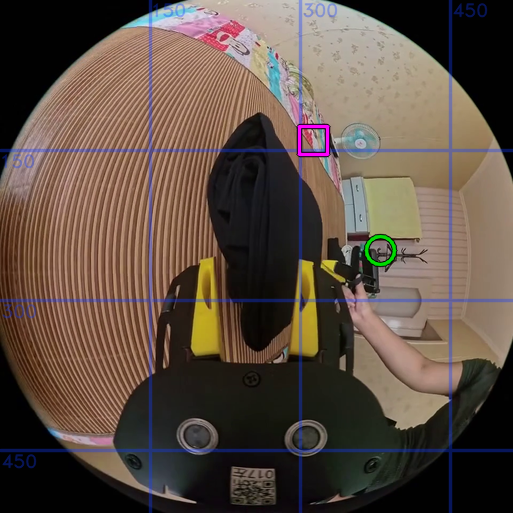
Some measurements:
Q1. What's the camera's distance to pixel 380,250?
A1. 2.12 m

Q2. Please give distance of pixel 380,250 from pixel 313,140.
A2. 2.37 m

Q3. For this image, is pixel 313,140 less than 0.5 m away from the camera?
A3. no

